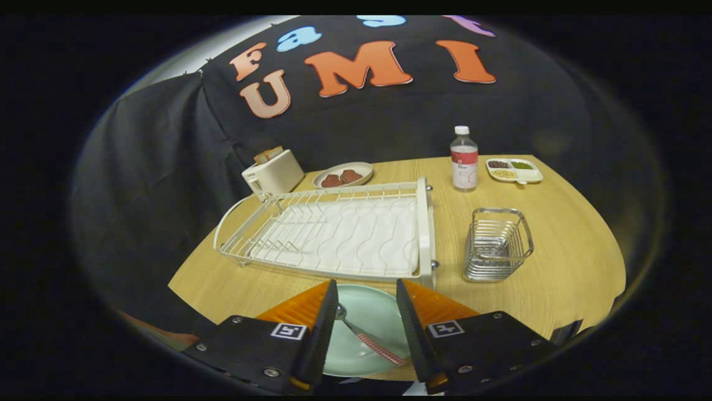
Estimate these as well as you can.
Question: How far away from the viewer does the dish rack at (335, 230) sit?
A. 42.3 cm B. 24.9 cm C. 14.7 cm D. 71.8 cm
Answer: A

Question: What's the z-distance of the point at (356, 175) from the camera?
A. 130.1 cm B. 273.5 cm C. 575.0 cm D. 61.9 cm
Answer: D

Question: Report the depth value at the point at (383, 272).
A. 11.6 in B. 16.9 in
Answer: A

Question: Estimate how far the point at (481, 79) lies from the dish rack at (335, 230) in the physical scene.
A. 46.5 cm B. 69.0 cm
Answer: B

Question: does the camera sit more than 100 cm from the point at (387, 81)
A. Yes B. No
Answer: B

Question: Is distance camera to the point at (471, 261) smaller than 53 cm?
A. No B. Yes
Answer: B

